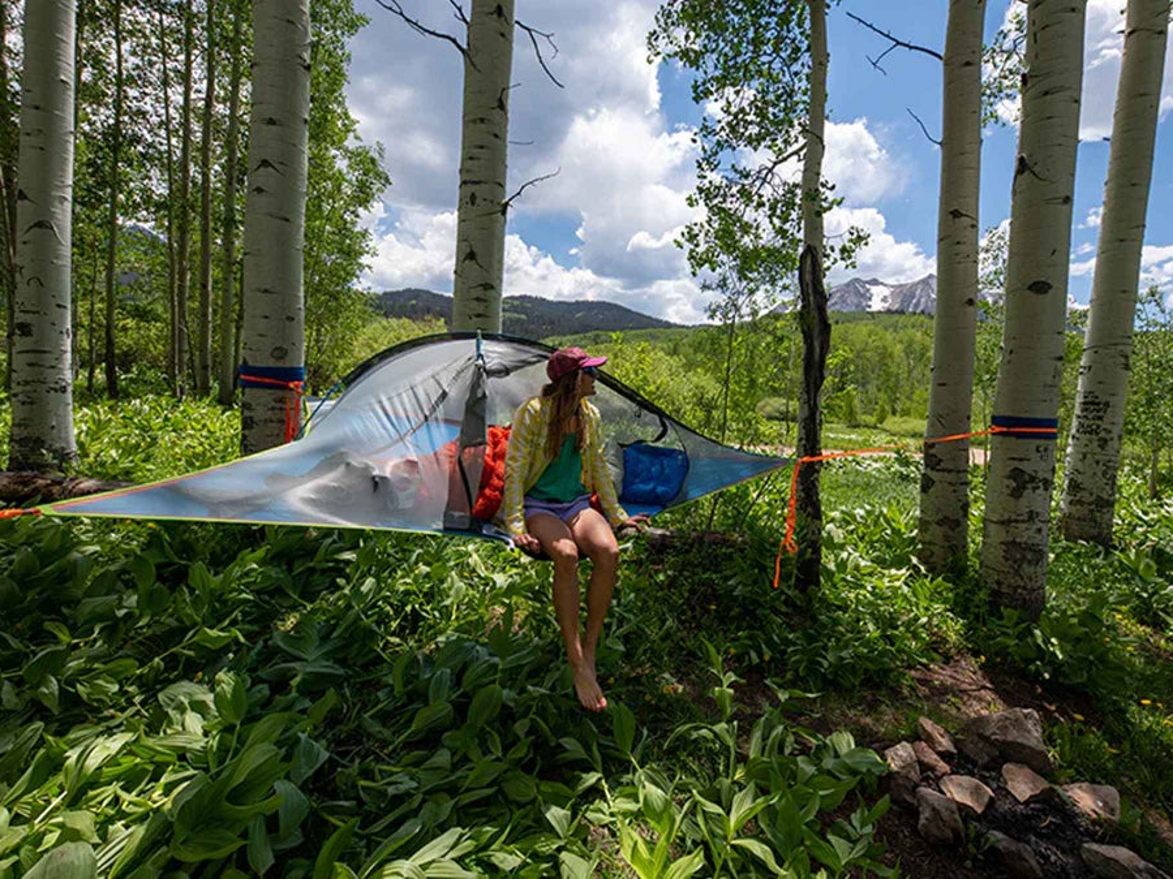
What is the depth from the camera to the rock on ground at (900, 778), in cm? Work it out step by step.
Edge pixels: (899, 742), (909, 806)
Real size across the view ≈ 27.5 cm
Size in pixels = √((909 - 899)² + (806 - 742)²) = 65 px
Focal length ≈ 560 px
Distance = focal length · real size / size in pixels = 560 · 27.5 / 65 = 236.9 cm
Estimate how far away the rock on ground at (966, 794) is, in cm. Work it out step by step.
Edge pixels: (942, 777), (988, 803)
Real size across the view ≈ 21.5 cm
Size in pixels = √((988 - 942)² + (803 - 777)²) = 53 px
Distance = focal length · real size / size in pixels = 560 · 21.5 / 53 = 227.2 cm
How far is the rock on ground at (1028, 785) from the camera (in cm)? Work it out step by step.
Edge pixels: (1005, 764), (1037, 795)
Real size across the view ≈ 18.4 cm
Size in pixels = √((1037 - 1005)² + (795 - 764)²) = 45 px
Distance = focal length · real size / size in pixels = 560 · 18.4 / 45 = 229.0 cm
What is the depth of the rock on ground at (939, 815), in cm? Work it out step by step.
Edge pixels: (939, 792), (939, 844)
Real size across the view ≈ 19.8 cm
Size in pixels = 844 - 792 = 52 px
Distance = focal length · real size / size in pixels = 560 · 19.8 / 52 = 213.2 cm
